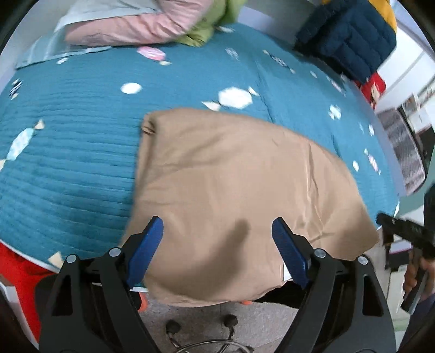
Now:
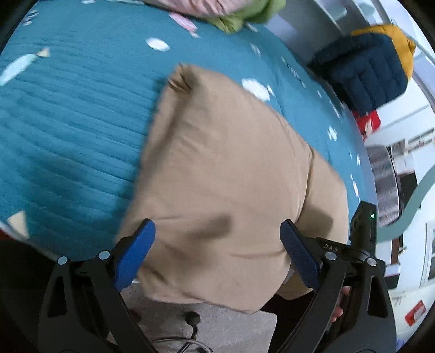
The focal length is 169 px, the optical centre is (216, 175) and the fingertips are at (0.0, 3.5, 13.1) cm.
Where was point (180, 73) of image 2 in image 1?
[149, 121]
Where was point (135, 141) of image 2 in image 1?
[128, 185]
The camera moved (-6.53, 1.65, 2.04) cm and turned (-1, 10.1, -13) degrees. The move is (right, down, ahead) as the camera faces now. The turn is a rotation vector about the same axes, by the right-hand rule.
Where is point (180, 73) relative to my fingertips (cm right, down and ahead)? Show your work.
Match in image 1: (149, 121)
Lens distortion: large, but it has little effect on this depth
Without the rotation = (149, 121) rotated by (1, -10.1, 13) degrees = (127, 94)
Parallax in x = 127 - 180 = -53 px
Pixels from centre = 127 - 216 = -89 px
Depth = (focal length * move right - pixels from centre * move ahead) / parallax = (169 * (-6.53) - (-89) * 2.04) / (-53) = (-1103.57 - (-181.56)) / (-53) = -922.01 / (-53) = 17.4 cm
Right of the camera ~ -4.4 cm
Down from the camera ~ -12.4 cm
Offset = (right, down, depth) - fingertips = (-4.4, -12.4, 17.4) - (0.0, 3.5, 13.1) = (-4.4, -15.9, 4.3) cm
Would closing now pinch that exact spot? no
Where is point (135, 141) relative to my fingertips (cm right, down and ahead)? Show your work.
Match in image 1: (128, 185)
Lens distortion: too large to triangulate
Depth ~ 16.4 cm
Right of the camera ~ -8.8 cm
Down from the camera ~ -3.7 cm
Offset = (right, down, depth) - fingertips = (-8.8, -3.7, 16.4) - (0.0, 3.5, 13.1) = (-8.8, -7.2, 3.3) cm
Would closing now pinch that exact spot? no
